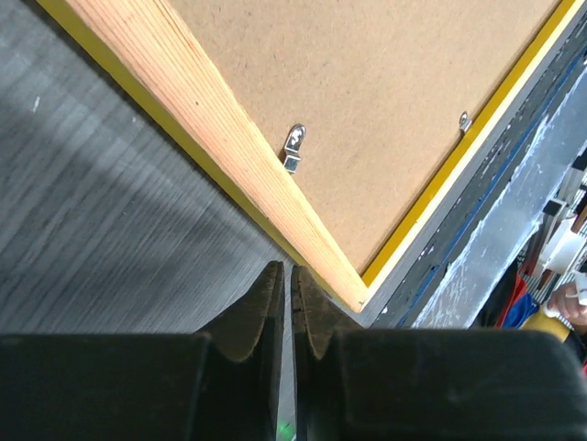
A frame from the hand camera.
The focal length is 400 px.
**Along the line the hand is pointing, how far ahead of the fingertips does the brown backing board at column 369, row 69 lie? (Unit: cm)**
~6.0 cm.

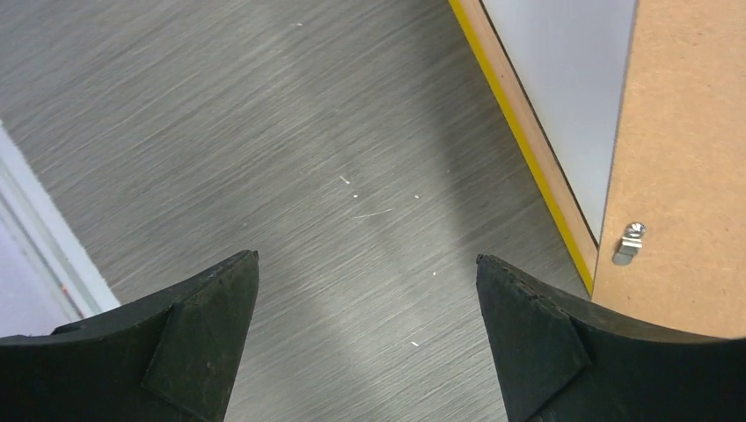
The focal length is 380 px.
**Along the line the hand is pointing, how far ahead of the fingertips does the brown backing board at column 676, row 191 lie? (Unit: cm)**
~2.0 cm.

